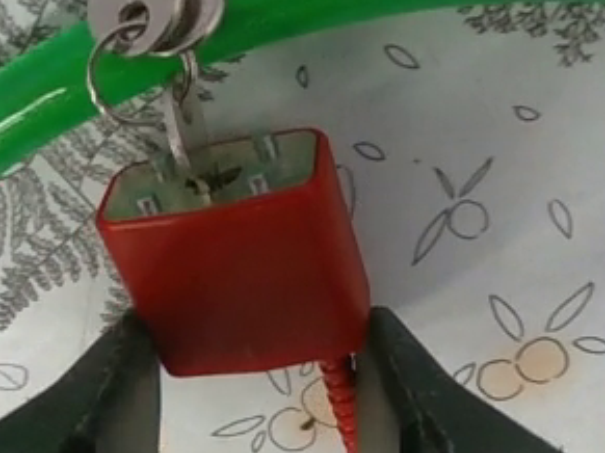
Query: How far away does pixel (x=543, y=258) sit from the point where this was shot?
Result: ~15.0 centimetres.
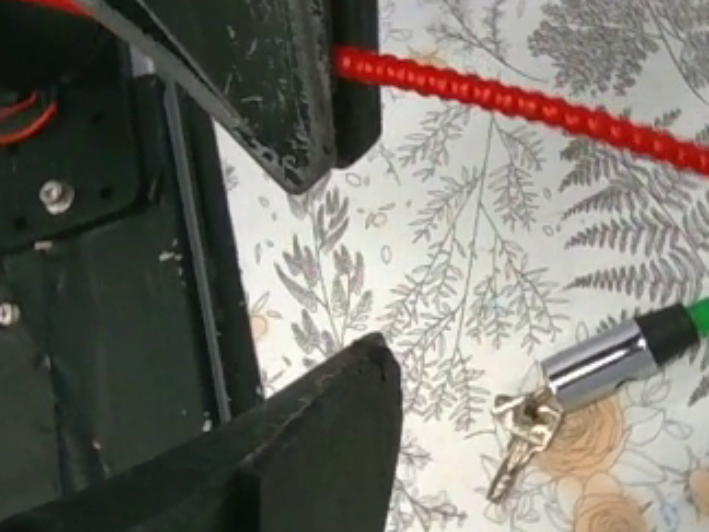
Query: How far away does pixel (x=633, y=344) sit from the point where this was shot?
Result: ~33.4 centimetres.
